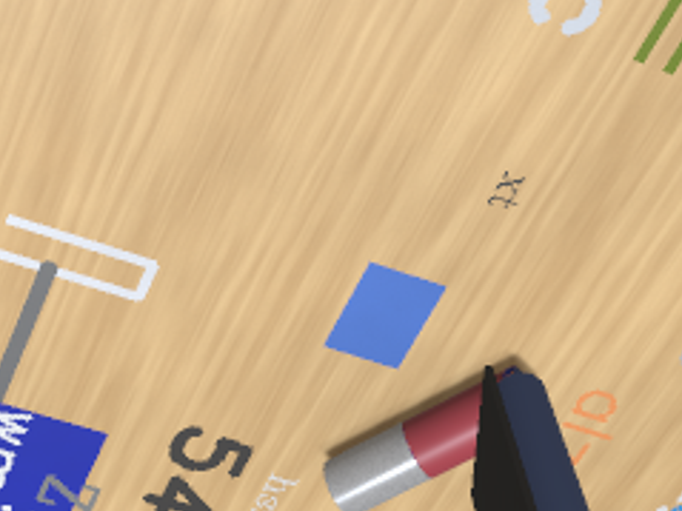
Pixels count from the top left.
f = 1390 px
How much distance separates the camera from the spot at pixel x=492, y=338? Roughly 40.9 centimetres.
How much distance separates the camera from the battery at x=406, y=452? Roughly 41.1 centimetres.
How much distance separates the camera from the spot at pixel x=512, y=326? Roughly 40.7 centimetres.
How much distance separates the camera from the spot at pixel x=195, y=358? Roughly 40.4 centimetres.
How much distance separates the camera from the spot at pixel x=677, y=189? Roughly 38.5 centimetres.
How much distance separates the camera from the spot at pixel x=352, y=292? Roughly 39.5 centimetres.
